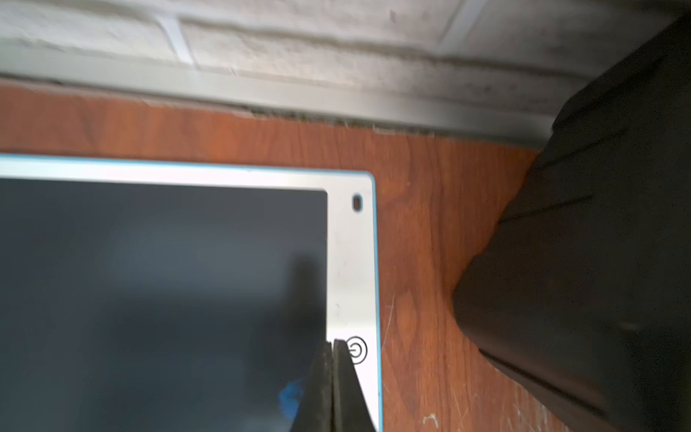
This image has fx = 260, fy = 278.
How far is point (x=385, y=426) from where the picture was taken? It's roughly 13.4 centimetres from the lens.
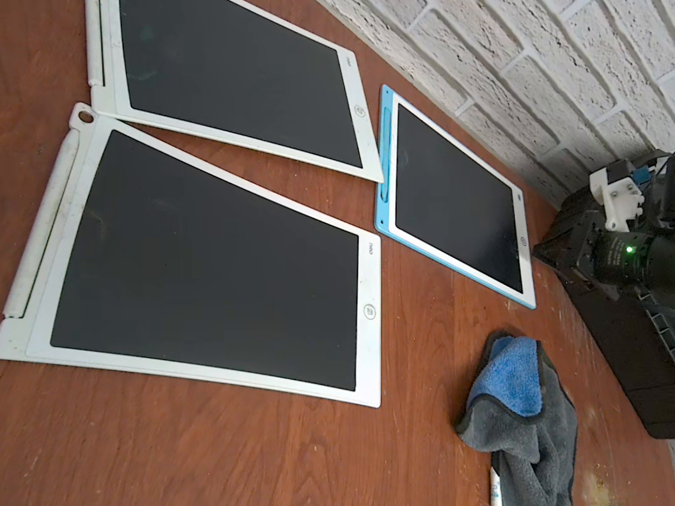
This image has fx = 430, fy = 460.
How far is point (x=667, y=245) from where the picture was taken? It's roughly 42.0 centimetres from the lens.
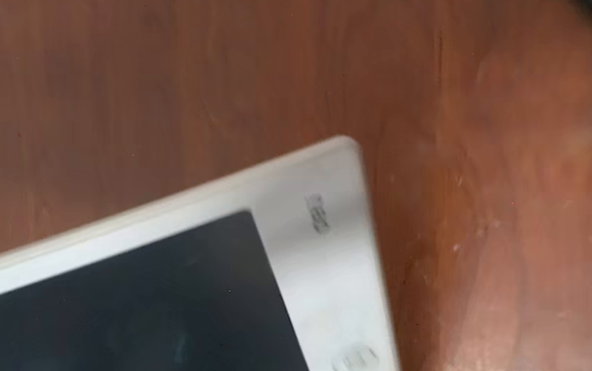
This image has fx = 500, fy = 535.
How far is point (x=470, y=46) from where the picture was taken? It's roughly 17.3 centimetres from the lens.
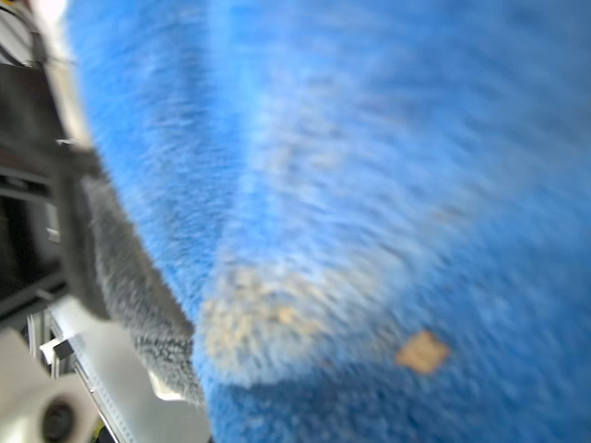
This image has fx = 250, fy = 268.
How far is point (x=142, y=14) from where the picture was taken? It's roughly 4.5 centimetres from the lens.
